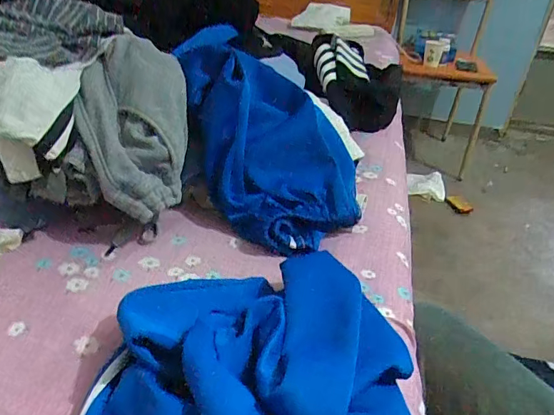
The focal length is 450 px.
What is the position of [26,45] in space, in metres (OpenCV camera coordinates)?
(-0.330, -0.214, 0.597)

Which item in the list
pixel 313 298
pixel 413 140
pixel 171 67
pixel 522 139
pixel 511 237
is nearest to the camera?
pixel 313 298

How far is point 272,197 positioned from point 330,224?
0.095 meters

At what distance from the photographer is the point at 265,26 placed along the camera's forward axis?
5.770ft

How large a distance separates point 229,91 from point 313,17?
3.654 feet

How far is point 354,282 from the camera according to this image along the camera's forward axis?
524 millimetres

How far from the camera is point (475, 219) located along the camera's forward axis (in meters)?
1.771

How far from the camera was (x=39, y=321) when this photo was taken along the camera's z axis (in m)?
0.499

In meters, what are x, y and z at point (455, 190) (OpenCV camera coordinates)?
(0.812, -0.080, 2.069)

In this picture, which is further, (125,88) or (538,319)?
(538,319)

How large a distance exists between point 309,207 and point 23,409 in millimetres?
416

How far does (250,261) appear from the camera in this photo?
60.8 centimetres

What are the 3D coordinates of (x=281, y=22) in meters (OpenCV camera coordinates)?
(0.017, -0.696, 1.705)

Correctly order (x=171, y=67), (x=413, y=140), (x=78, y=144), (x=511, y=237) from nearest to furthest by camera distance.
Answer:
(x=78, y=144) < (x=171, y=67) < (x=511, y=237) < (x=413, y=140)

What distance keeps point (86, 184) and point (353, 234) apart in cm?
37.5

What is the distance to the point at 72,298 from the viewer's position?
52.5 centimetres

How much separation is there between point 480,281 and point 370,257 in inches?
37.25

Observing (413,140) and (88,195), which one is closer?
(88,195)

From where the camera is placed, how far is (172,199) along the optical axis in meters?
0.612

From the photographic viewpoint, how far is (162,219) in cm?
66.4

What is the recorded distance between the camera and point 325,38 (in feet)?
3.182

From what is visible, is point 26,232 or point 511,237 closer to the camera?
point 26,232

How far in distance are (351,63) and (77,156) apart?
24.54 inches
